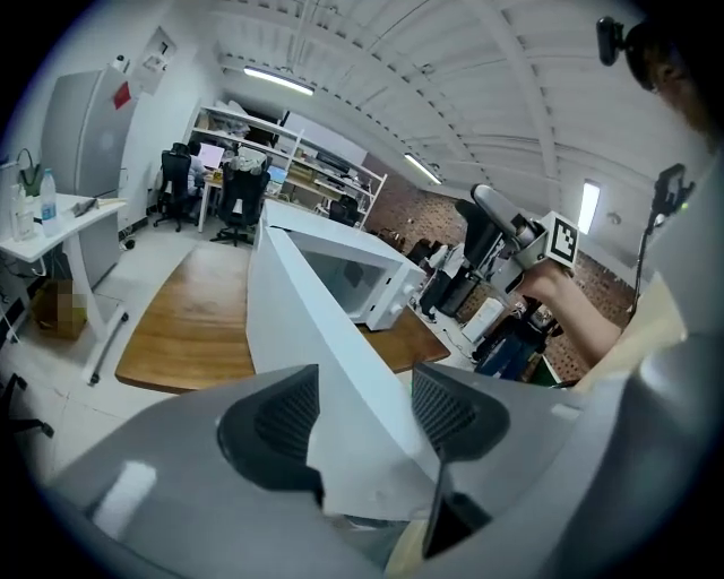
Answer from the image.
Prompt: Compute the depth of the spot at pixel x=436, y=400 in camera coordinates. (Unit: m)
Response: 0.066 m.

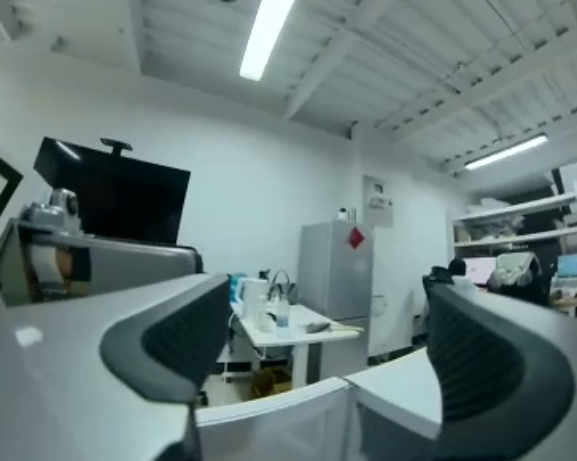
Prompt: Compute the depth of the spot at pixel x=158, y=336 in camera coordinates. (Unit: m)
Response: 0.064 m.

